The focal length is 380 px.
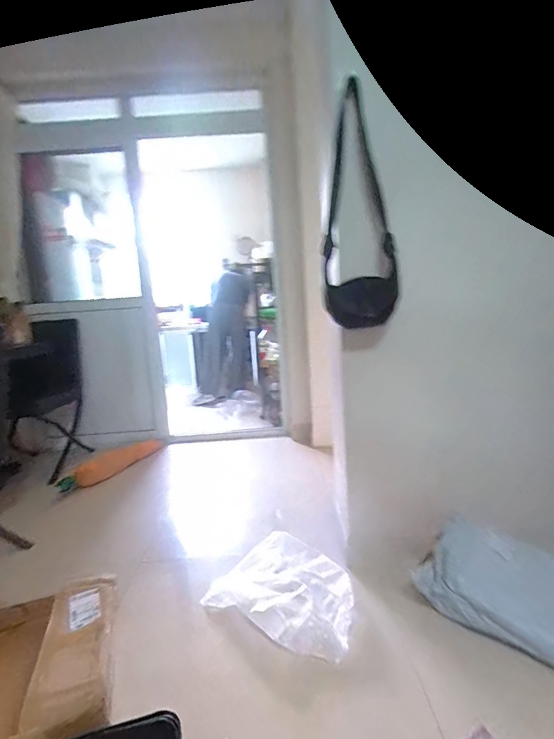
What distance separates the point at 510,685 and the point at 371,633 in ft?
1.053

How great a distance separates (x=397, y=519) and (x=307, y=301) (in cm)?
126.2

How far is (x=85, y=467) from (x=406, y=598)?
5.022 feet

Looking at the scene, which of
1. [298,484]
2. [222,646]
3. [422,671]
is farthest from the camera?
[298,484]

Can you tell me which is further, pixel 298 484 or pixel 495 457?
pixel 298 484

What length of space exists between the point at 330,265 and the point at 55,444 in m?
2.052

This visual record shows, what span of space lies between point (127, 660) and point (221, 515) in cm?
135.4

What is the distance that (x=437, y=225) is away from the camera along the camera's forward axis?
3.544 feet

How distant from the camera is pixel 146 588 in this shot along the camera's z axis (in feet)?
4.131

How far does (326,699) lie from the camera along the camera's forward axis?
0.867 m

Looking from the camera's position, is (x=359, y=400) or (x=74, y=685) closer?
(x=74, y=685)

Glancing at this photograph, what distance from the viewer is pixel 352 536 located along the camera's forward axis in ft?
4.196

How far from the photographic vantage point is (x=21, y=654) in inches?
39.96

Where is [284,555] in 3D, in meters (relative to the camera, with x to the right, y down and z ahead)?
(0.026, 0.618, 1.282)

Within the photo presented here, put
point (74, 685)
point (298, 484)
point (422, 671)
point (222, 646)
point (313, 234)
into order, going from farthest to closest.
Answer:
point (298, 484), point (313, 234), point (222, 646), point (422, 671), point (74, 685)

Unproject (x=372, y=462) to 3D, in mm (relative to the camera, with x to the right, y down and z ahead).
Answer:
(325, 315, 1310)

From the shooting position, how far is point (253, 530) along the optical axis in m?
2.312

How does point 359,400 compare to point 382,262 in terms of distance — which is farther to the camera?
point 359,400

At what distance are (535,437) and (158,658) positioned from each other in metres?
1.288

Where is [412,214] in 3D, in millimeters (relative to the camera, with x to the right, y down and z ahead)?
(379, -433, 1076)

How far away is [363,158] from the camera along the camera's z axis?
3.458ft

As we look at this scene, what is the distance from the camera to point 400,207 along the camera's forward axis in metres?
1.079

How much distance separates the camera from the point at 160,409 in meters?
2.608
